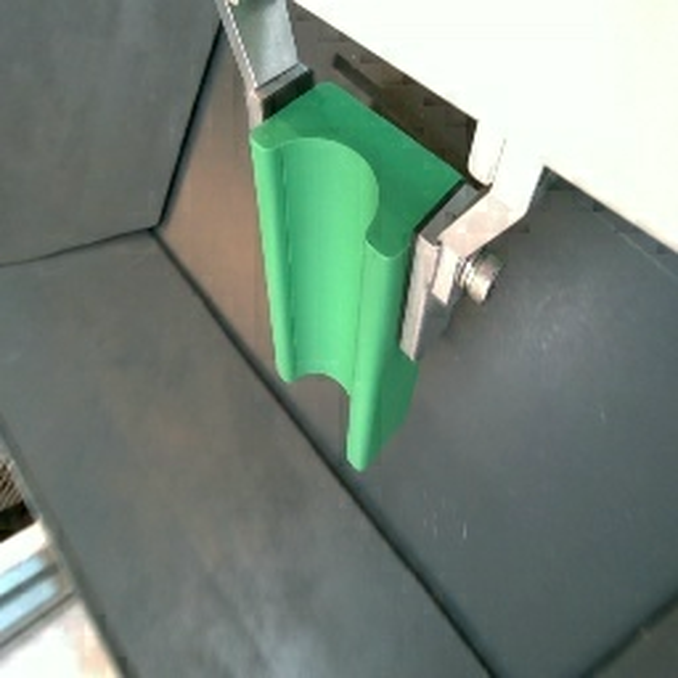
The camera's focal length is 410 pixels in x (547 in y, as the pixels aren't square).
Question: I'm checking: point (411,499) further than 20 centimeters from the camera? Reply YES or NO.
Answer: YES

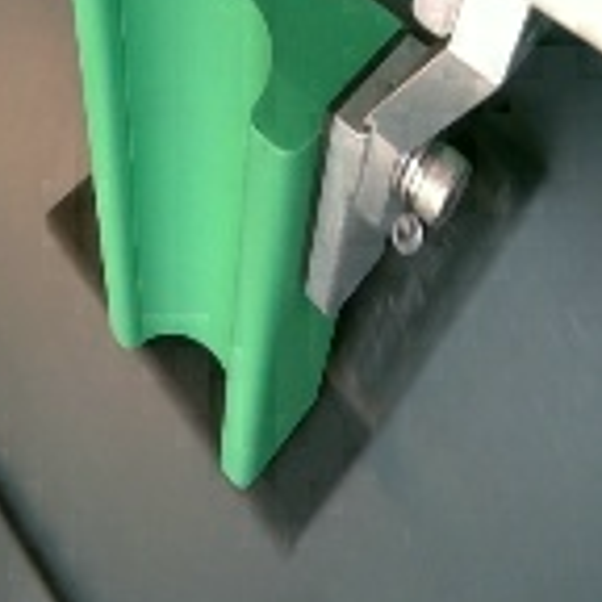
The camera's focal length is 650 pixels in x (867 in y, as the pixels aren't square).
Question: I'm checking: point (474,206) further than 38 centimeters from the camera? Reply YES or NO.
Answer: NO

